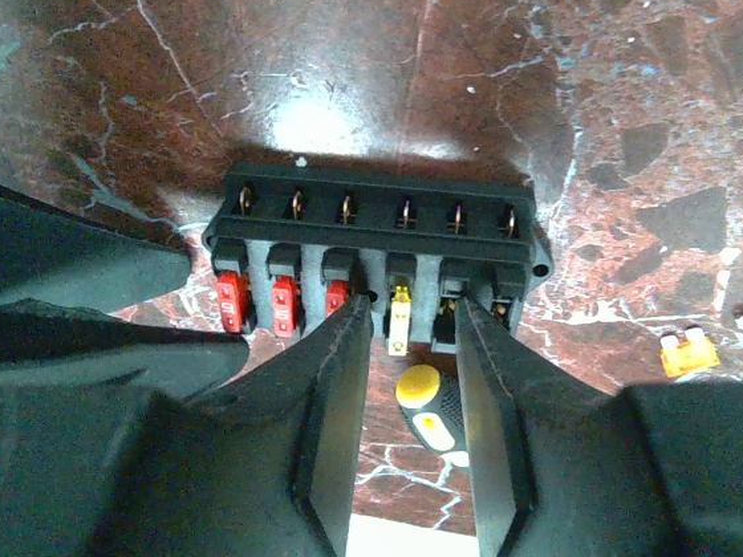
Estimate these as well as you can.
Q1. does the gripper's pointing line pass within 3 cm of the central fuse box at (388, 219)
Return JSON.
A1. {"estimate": true}

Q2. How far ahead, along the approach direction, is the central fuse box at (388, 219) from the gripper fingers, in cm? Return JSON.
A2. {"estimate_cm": 1.9}

